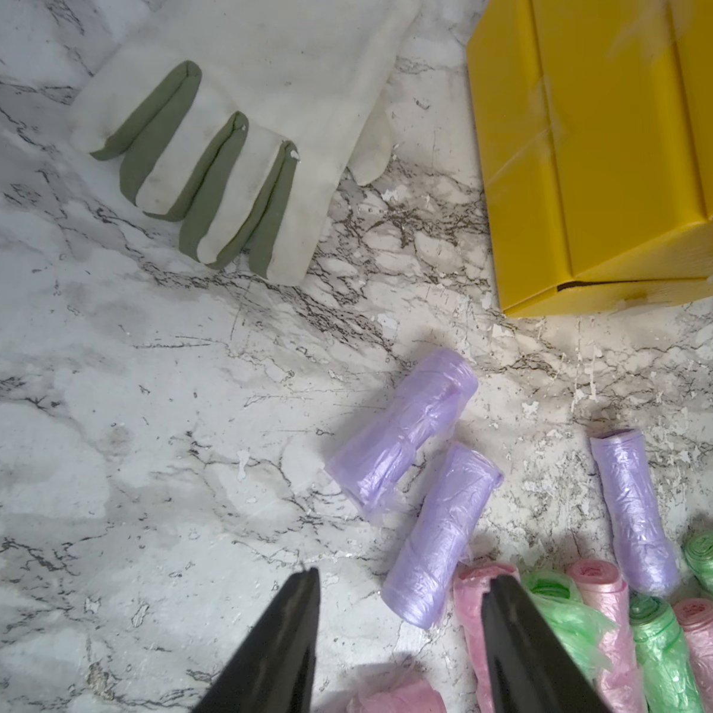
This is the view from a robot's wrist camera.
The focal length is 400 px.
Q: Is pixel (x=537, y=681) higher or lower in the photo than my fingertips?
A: Lower
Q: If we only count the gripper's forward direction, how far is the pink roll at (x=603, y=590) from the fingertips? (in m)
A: 0.109 m
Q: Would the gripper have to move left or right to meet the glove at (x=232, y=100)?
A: Left
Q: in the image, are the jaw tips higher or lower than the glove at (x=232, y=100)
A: Lower
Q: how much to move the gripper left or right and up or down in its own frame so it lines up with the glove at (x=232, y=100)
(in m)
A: Left 0.102 m, then up 0.113 m
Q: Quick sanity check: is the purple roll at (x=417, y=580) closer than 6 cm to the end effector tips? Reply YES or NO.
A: NO
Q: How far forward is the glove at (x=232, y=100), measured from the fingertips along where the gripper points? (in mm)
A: 225 mm
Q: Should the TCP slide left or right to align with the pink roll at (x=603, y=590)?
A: Right
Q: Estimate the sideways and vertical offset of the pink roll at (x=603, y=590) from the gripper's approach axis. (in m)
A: Right 0.135 m, then down 0.154 m
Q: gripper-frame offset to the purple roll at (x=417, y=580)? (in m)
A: Right 0.011 m, then down 0.115 m, then forward 0.087 m
